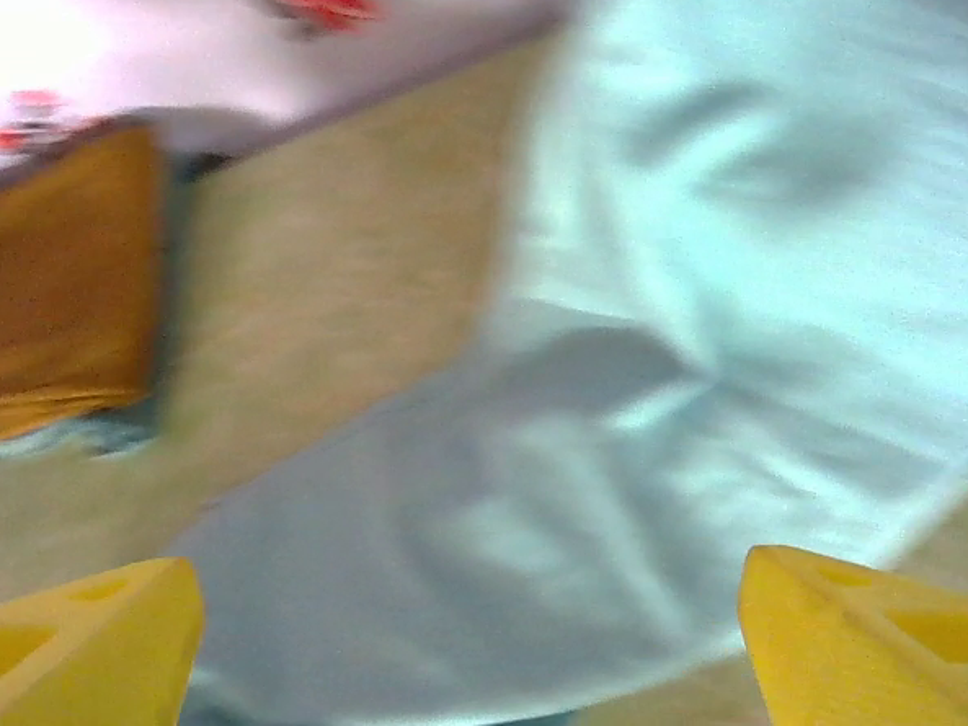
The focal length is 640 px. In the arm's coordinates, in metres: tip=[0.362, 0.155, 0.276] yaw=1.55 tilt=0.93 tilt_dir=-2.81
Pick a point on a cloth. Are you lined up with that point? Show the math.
Cloth: pixel (720, 363)
Going straight down, the gripper lands at: (688, 601)
Offset right in the picture ~ 0.033 m
Offset up in the picture ~ 0.090 m
Picture right, in the arm's axes = (cos(yaw), sin(yaw)) = (cos(1.55), sin(1.55)) = (0.021, 1.000)
Picture up, in the arm's axes = (-sin(yaw), cos(yaw)) = (-1.000, 0.021)
Move = offset right * picture right + offset up * picture up = 0.033 * (0.021, 1.000) + 0.090 * (-1.000, 0.021) = (-0.089, 0.035) m
Goal = tip + move = (0.362, 0.155) + (-0.089, 0.035) = (0.273, 0.190) m
Distance to move = sqrt((-0.089)**2 + 0.035**2) = 0.096 m
Lined up (within 0.02 m)? 0.096 >= 0.02, so no
